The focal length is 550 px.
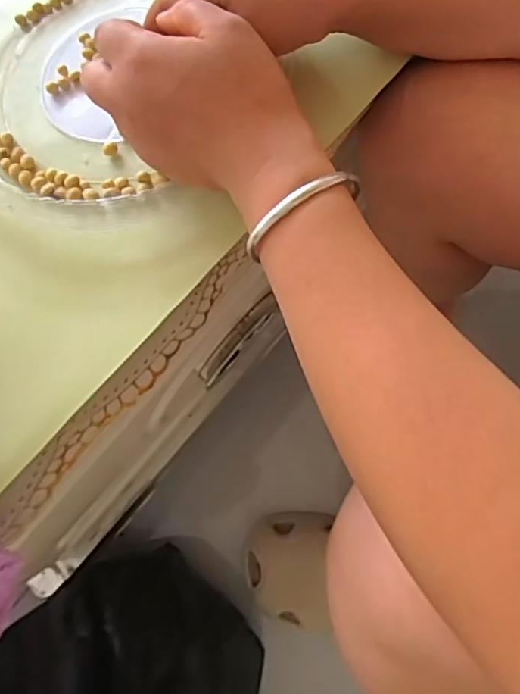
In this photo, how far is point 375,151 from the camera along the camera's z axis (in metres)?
0.343

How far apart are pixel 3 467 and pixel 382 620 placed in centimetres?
19.5

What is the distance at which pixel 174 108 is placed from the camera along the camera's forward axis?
9.54 inches

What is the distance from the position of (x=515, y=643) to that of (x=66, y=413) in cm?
21.6

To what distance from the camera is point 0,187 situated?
318 millimetres

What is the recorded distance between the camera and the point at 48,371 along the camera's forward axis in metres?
0.317

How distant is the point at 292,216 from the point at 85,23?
0.808 feet

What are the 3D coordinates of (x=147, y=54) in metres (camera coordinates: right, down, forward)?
(-0.054, -0.140, 0.234)

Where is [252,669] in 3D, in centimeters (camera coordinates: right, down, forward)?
(-0.3, 31.7, 74.7)

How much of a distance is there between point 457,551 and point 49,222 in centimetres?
25.9

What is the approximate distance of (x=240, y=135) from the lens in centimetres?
23.9

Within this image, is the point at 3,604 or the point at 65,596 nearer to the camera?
the point at 3,604

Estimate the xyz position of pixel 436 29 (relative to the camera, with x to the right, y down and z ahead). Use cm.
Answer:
(10.4, -18.5, 27.4)

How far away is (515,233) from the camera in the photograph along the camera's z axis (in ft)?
1.147

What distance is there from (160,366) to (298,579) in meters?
0.428

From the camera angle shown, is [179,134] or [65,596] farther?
[65,596]

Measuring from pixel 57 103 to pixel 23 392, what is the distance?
18.0cm

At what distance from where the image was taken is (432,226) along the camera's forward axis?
37.5cm

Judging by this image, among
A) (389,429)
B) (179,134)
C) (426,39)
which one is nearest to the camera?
(389,429)

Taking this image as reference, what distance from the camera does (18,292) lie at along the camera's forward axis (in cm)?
32.7

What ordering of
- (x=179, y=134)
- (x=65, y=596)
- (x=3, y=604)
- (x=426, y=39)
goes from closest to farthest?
1. (x=179, y=134)
2. (x=426, y=39)
3. (x=3, y=604)
4. (x=65, y=596)

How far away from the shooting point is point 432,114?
12.03 inches
